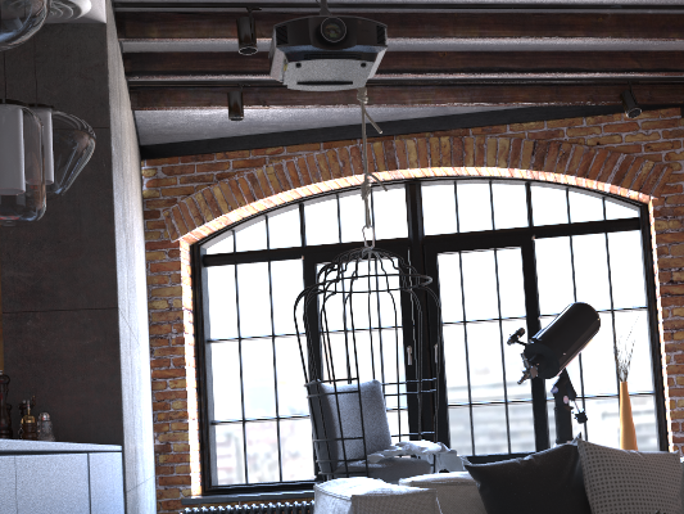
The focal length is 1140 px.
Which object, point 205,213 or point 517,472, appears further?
point 205,213

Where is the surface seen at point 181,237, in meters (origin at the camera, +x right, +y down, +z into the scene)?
(-0.99, -0.12, 7.15)

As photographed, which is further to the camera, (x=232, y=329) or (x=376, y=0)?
(x=232, y=329)

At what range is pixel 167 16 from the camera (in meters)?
5.12

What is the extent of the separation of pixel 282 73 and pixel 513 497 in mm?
1806

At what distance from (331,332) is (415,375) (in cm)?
60

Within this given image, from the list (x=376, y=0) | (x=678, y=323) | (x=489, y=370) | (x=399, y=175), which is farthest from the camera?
(x=489, y=370)

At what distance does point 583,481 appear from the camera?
399 centimetres

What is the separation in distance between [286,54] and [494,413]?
40814mm

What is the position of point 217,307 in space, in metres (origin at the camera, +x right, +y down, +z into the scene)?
(-4.88, 2.01, 44.97)

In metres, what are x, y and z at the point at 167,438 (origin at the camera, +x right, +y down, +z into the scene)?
(-1.07, 1.12, 7.01)

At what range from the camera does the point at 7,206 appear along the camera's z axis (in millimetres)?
3115

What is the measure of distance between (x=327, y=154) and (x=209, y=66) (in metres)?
1.54

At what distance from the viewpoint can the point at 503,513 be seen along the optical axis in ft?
12.8

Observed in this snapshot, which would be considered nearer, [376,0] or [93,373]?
[93,373]

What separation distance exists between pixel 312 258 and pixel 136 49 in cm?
212

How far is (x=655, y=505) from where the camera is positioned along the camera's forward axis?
389 cm

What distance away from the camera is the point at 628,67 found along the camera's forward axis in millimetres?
5926

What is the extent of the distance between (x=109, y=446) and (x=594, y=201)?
1663 inches

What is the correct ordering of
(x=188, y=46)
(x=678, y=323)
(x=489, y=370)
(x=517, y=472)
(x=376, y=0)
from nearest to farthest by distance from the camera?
(x=517, y=472)
(x=376, y=0)
(x=188, y=46)
(x=678, y=323)
(x=489, y=370)

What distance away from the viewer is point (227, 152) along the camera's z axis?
721cm

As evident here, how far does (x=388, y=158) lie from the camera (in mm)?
6981

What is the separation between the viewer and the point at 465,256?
4502 centimetres
